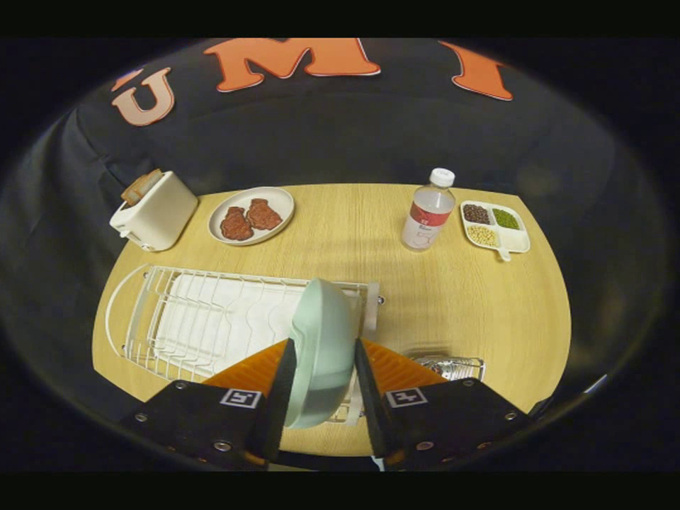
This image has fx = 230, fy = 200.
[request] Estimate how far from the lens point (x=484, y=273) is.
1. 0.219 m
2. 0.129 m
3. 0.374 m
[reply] 3. 0.374 m
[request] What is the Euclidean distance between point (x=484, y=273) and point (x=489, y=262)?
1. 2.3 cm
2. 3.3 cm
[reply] 2. 3.3 cm
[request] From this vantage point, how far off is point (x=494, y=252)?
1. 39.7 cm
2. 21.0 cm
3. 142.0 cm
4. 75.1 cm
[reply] 1. 39.7 cm
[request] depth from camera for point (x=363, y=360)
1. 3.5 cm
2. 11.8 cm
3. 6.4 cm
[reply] 2. 11.8 cm
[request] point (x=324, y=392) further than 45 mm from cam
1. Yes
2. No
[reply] 1. Yes
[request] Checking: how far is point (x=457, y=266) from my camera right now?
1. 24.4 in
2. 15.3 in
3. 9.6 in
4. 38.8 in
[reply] 2. 15.3 in
